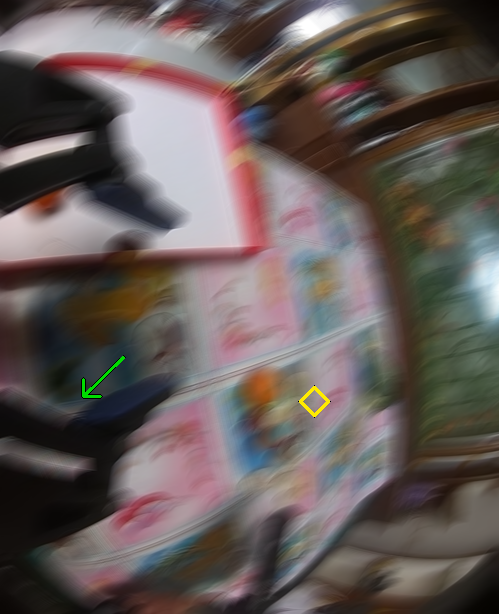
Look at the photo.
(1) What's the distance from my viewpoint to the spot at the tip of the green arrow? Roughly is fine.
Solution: 5 inches.
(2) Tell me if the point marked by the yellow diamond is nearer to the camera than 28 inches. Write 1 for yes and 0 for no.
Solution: 1
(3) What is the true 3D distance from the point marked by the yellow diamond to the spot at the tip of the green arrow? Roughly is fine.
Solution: 11 inches.
